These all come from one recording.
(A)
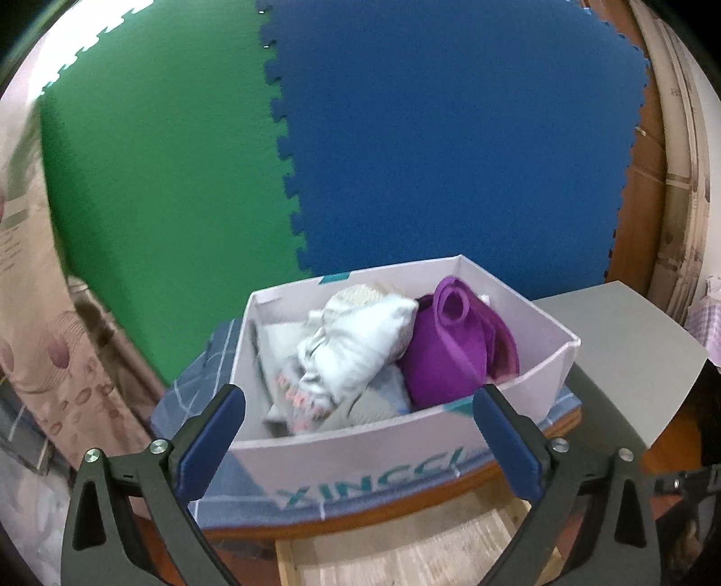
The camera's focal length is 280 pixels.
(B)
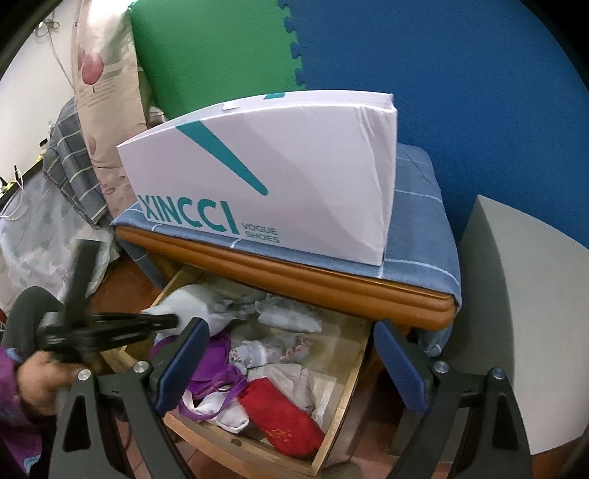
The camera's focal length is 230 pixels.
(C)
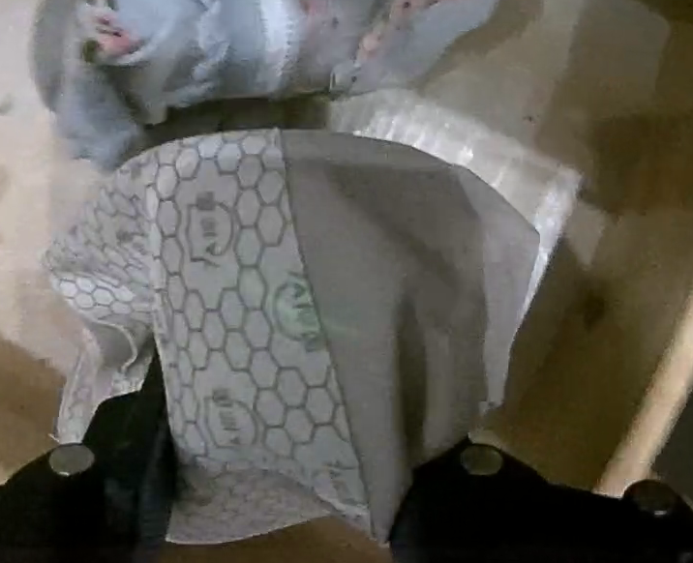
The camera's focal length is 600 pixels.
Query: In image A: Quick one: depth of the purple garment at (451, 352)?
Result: 20.6 cm.
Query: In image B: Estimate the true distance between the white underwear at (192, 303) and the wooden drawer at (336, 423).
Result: 25.1 cm.
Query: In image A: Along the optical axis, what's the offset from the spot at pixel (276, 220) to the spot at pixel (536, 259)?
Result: 10.8 cm.
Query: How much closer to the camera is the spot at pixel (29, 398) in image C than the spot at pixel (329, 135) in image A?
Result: 23.0 cm.
